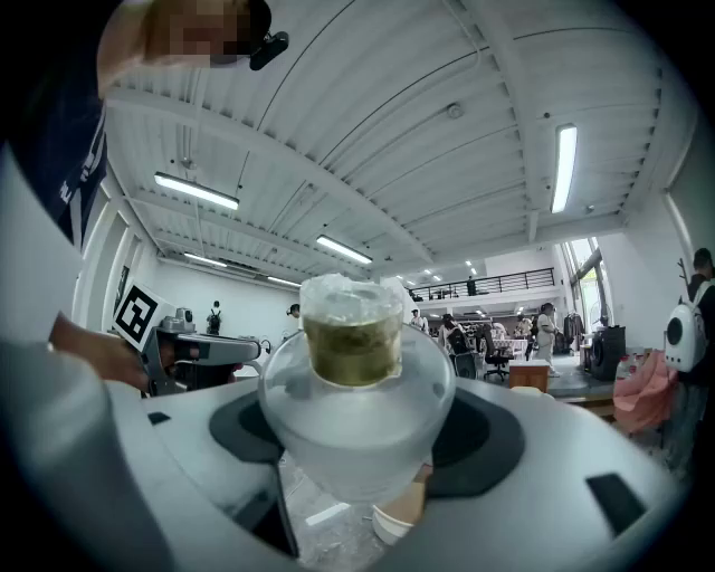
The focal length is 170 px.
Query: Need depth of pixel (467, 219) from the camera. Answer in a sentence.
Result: The range from the camera to pixel (467, 219) is 89.0 inches.
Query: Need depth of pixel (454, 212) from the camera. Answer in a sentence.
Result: The range from the camera to pixel (454, 212) is 85.4 inches.
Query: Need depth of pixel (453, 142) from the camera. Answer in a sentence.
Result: The range from the camera to pixel (453, 142) is 46.5 inches.
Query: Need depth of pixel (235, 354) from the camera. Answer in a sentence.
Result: The range from the camera to pixel (235, 354) is 6.5 inches.
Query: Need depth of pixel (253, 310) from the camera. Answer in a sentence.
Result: The range from the camera to pixel (253, 310) is 200.3 inches.
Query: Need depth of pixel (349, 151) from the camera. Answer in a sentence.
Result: The range from the camera to pixel (349, 151) is 56.4 inches.
